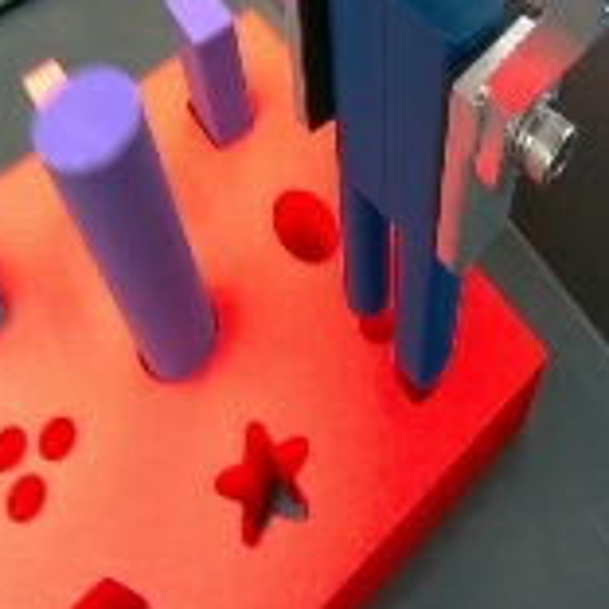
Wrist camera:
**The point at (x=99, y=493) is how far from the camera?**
9.8 in

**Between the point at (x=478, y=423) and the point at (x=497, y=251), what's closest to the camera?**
the point at (x=478, y=423)

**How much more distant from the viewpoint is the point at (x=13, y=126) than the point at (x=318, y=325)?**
5.7 in

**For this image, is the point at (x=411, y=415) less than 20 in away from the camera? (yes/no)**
yes

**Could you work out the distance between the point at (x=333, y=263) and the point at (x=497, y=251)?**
4.2 in

